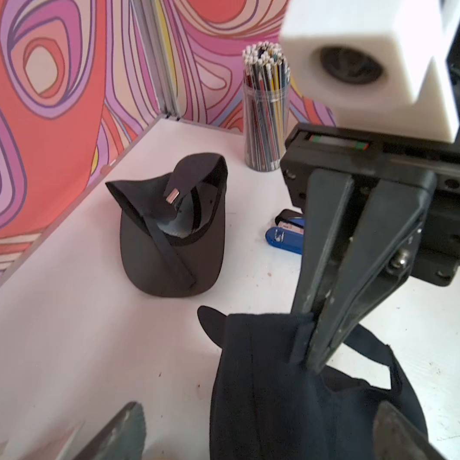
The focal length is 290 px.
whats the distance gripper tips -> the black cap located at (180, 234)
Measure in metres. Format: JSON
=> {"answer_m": 0.431}
